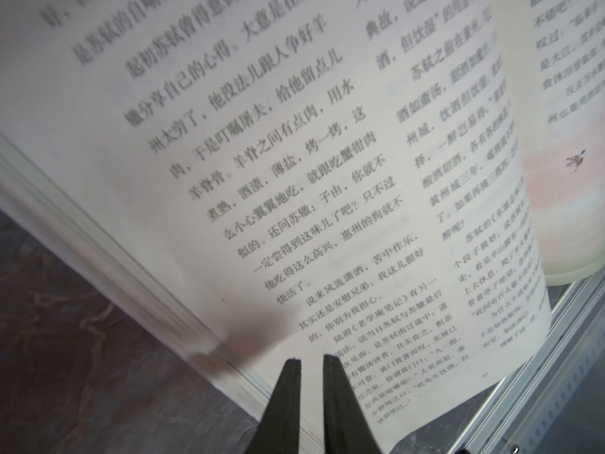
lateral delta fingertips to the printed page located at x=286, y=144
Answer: 0.9cm left
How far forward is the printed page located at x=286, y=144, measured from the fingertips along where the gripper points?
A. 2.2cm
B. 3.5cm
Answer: A. 2.2cm
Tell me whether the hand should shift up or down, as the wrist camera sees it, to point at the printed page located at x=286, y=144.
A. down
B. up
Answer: B. up
